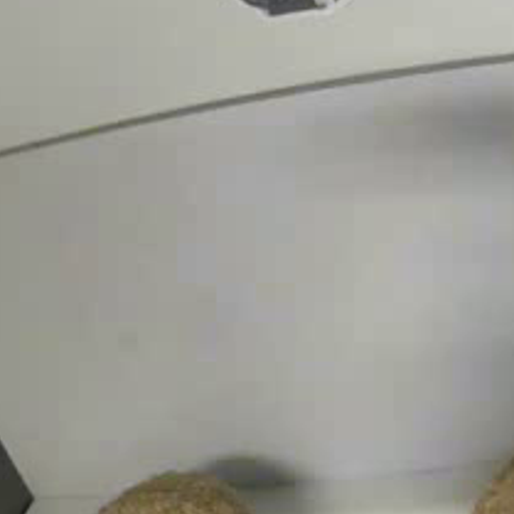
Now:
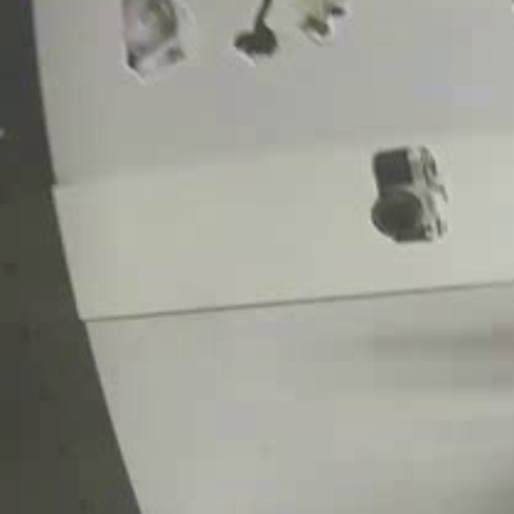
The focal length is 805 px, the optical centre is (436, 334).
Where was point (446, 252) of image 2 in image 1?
[350, 23]
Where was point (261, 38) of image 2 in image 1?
out of view
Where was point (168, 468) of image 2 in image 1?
[18, 377]
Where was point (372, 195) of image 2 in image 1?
out of view
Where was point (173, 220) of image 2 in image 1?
out of view
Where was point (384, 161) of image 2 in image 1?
out of view
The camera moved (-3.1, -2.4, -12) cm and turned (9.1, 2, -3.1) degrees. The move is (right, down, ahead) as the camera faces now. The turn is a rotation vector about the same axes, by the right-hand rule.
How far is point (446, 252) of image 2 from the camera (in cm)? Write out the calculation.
In image 1: (350, 23)
Lens distortion: too large to triangulate
Depth ≈ 33.7 cm
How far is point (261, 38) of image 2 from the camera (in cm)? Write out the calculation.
In image 1: out of view, so can't triangulate
Depth ≈ 31.1 cm
